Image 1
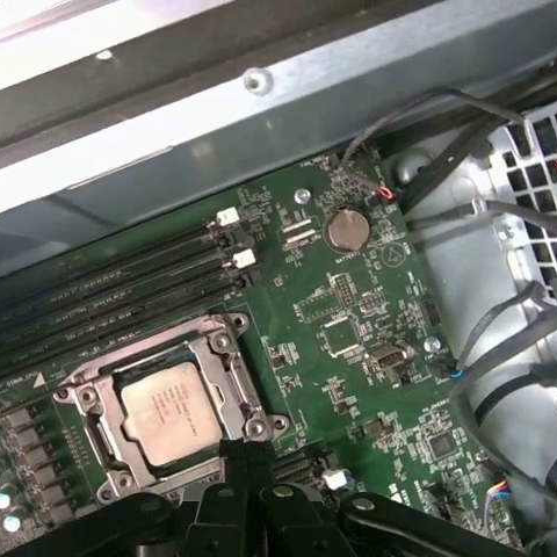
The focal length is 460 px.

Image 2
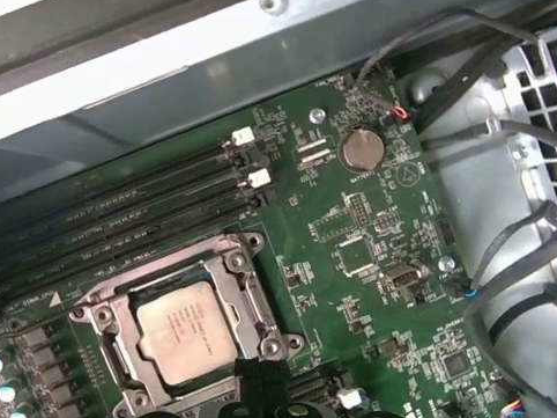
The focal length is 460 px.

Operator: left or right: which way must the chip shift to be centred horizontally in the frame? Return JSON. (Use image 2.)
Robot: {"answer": "right"}
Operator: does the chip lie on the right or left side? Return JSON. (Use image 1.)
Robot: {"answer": "left"}
